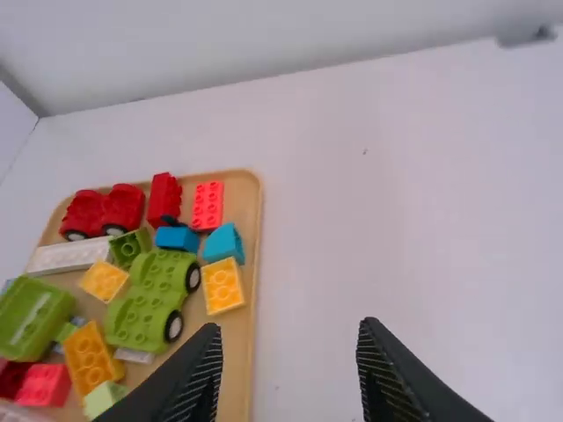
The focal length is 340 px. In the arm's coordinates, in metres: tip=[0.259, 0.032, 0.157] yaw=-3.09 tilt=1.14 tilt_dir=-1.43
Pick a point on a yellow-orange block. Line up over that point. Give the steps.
Yellow-orange block: pixel (223, 286)
Going straight down, the gripper lands: below the picture
Gap right in the picture ≈ -0.095 m
Gap up in the picture ≈ 0.110 m
Picture right, in the arm's axes = (cos(yaw), sin(yaw)) = (cos(-3.09), sin(-3.09)) = (-0.999, -0.052)
Picture up, in the arm's axes = (-sin(yaw), cos(yaw)) = (0.052, -0.999)
Move = gap right × picture right + gap up × picture up = -0.095 × (-0.999, -0.052) + 0.110 × (0.052, -0.999) = (0.101, -0.105) m
Goal = tip + move = (0.259, 0.032) + (0.101, -0.105) = (0.360, -0.073) m
Length of the move = √(0.101² + (-0.105)²) = 0.146 m
Already lined up (within 0.02 m)? 0.146 ≥ 0.02, so no
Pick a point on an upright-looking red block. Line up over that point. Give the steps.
Upright-looking red block: pixel (164, 197)
Going straight down, the gripper lands: below the picture
Gap right in the picture ≈ -0.167 m
Gap up in the picture ≈ 0.213 m
Picture right, in the arm's axes = (cos(yaw), sin(yaw)) = (cos(-3.09), sin(-3.09)) = (-0.999, -0.052)
Picture up, in the arm's axes = (-sin(yaw), cos(yaw)) = (0.052, -0.999)
Move = gap right × picture right + gap up × picture up = -0.167 × (-0.999, -0.052) + 0.213 × (0.052, -0.999) = (0.178, -0.204) m
Goal = tip + move = (0.259, 0.032) + (0.178, -0.204) = (0.437, -0.172) m
Length of the move = √(0.178² + (-0.204)²) = 0.271 m
Already lined up (within 0.02 m)? 0.271 ≥ 0.02, so no
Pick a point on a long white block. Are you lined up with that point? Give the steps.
Long white block: pixel (70, 257)
Going straight down, the gripper lands: below the picture
Gap right in the picture ≈ -0.280 m
Gap up in the picture ≈ 0.165 m
Picture right, in the arm's axes = (cos(yaw), sin(yaw)) = (cos(-3.09), sin(-3.09)) = (-0.999, -0.052)
Picture up, in the arm's axes = (-sin(yaw), cos(yaw)) = (0.052, -0.999)
Move = gap right × picture right + gap up × picture up = -0.280 × (-0.999, -0.052) + 0.165 × (0.052, -0.999) = (0.288, -0.150) m
Goal = tip + move = (0.259, 0.032) + (0.288, -0.150) = (0.547, -0.118) m
Length of the move = √(0.288² + (-0.150)²) = 0.325 m
Lined up (within 0.02 m)? 0.325 ≥ 0.02, so no
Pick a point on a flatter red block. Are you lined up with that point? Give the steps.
Flatter red block: pixel (208, 204)
Going straight down, the gripper lands: below the picture
Gap right in the picture ≈ -0.128 m
Gap up in the picture ≈ 0.215 m
Picture right, in the arm's axes = (cos(yaw), sin(yaw)) = (cos(-3.09), sin(-3.09)) = (-0.999, -0.052)
Picture up, in the arm's axes = (-sin(yaw), cos(yaw)) = (0.052, -0.999)
Move = gap right × picture right + gap up × picture up = -0.128 × (-0.999, -0.052) + 0.215 × (0.052, -0.999) = (0.139, -0.208) m
Goal = tip + move = (0.259, 0.032) + (0.139, -0.208) = (0.398, -0.176) m
Length of the move = √(0.139² + (-0.208)²) = 0.250 m
Lined up (within 0.02 m)? 0.250 ≥ 0.02, so no
